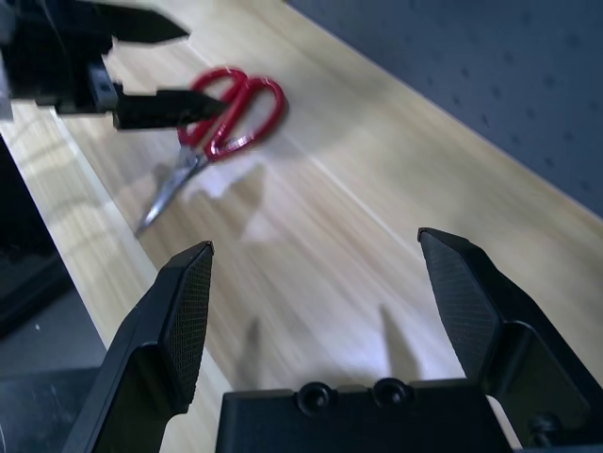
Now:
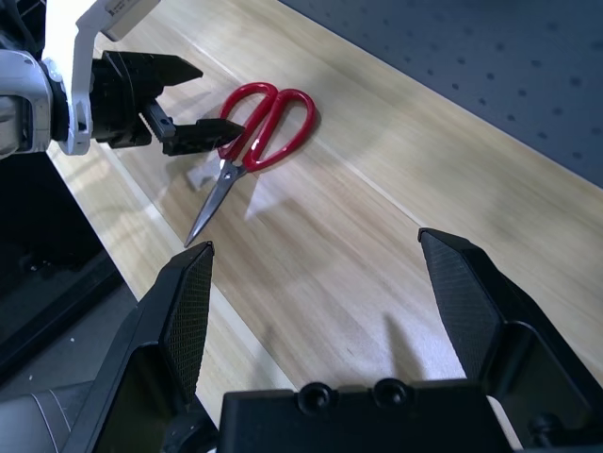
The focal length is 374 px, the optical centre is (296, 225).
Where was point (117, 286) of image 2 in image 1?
hidden
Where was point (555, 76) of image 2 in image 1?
[529, 77]
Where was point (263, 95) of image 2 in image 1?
[231, 81]
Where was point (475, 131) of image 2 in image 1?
[448, 132]
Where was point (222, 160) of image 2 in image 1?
[182, 147]
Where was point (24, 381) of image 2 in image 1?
out of view
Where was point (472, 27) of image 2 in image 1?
[447, 20]
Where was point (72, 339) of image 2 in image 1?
[37, 327]
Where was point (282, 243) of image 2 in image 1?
[237, 239]
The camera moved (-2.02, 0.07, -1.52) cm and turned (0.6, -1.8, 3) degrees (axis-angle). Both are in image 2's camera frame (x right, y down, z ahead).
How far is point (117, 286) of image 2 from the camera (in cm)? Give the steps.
Match in image 1: hidden, so can't triangulate
Estimated depth ≈ 89.8 cm
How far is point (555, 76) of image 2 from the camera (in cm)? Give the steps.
Match in image 1: (529, 77)
Lens distortion: small
Without the rotation = (529, 77) rotated by (-0.6, 1.8, -3) degrees = (536, 66)
Shift in x = 536 − 555 = -19 px
Pixels from centre = 536 − 296 = 240 px
Depth = (focal length × move right − pixels from centre × move ahead) / shift = (374 × (-2.02) − 240 × (-1.52)) / (-19) = (-755.48 − (-364.8)) / (-19) = -390.68 / (-19) = 20.6 cm
